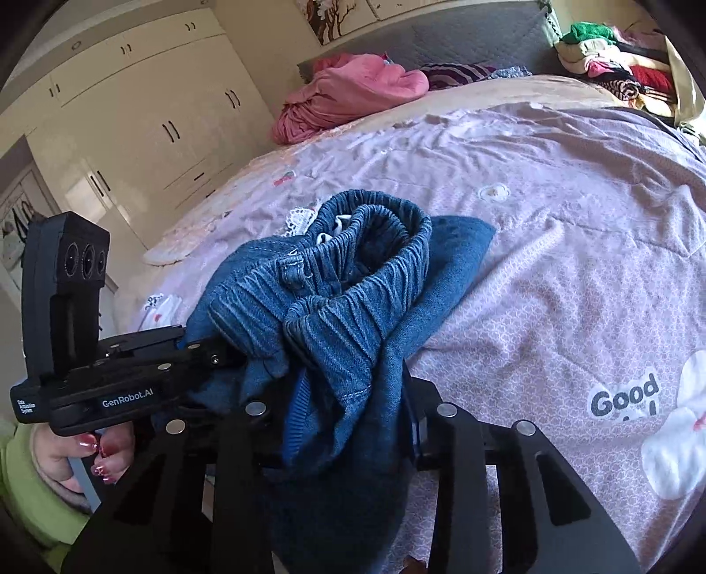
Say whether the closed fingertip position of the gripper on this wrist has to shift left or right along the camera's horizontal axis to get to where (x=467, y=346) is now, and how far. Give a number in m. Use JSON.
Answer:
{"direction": "right", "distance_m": 0.058}

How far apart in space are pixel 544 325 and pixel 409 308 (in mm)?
74

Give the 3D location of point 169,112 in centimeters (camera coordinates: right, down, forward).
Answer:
(-162.2, -159.6, 161.5)

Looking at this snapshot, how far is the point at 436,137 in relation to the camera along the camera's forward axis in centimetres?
39.1

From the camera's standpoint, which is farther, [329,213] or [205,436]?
[329,213]

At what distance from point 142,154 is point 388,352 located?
99.98 inches

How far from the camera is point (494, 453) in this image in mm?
60

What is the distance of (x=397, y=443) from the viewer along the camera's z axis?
0.271 ft

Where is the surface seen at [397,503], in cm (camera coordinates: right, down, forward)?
(1.7, 7.9, 7.7)

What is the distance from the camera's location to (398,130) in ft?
1.744

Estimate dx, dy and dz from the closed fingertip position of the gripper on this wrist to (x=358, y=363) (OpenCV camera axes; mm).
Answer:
(2, -10, -33)

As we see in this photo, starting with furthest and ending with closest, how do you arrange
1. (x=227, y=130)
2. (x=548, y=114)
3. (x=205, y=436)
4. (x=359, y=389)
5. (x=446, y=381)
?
(x=227, y=130), (x=548, y=114), (x=446, y=381), (x=359, y=389), (x=205, y=436)

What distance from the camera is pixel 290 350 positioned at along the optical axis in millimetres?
100

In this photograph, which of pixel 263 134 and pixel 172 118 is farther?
pixel 263 134

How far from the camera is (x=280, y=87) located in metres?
2.179

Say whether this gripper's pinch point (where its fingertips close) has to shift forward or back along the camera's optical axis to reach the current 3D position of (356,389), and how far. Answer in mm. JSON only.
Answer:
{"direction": "back", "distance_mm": 35}

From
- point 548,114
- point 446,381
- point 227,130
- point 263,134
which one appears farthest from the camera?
point 263,134

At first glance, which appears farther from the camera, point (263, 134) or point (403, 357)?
point (263, 134)

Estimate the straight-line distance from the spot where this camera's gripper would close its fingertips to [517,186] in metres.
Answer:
0.232

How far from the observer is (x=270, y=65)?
1.989 m

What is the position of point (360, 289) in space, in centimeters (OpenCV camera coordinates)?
(0.3, 0.0, 9.7)

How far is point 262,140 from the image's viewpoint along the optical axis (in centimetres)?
248.9

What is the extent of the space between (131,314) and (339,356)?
0.617m

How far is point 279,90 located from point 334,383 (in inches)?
122.16

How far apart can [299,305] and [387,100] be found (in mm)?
1288

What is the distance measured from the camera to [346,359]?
9.6 centimetres
